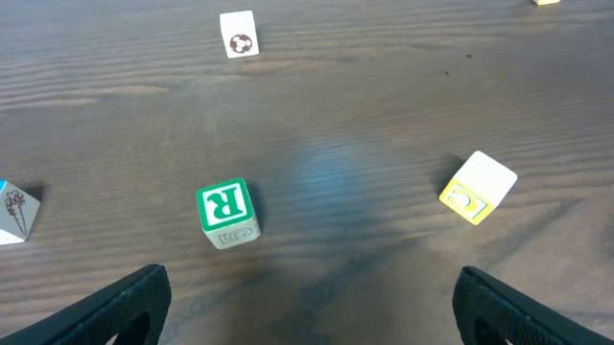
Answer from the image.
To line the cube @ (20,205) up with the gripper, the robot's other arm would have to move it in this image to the right.
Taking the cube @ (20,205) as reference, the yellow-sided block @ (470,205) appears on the right side in the photo.
